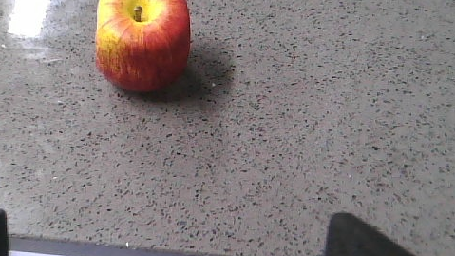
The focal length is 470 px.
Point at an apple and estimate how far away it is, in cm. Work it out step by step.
Position in the image: (143, 26)
Edges: (96, 36), (189, 36)
Apparent span = 189 − 96 = 93 px
Physical span ≈ 5.9 cm
Depth = focal length × physical span ÷ apparent span = 470 × 5.9 ÷ 93 = 29.8 cm
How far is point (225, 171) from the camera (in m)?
0.310
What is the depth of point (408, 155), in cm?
31.7
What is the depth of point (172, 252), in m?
0.285
